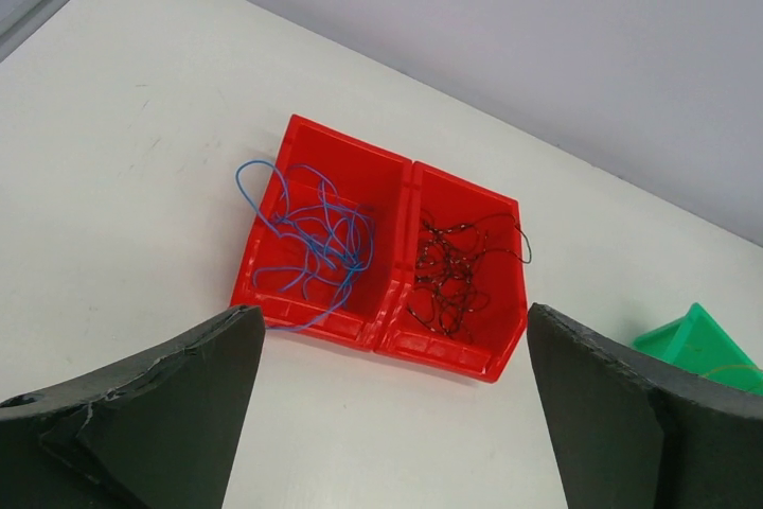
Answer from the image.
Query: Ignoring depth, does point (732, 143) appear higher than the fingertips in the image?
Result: yes
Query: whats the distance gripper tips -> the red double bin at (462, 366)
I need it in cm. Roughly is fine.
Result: 27
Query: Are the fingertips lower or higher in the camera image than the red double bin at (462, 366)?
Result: higher
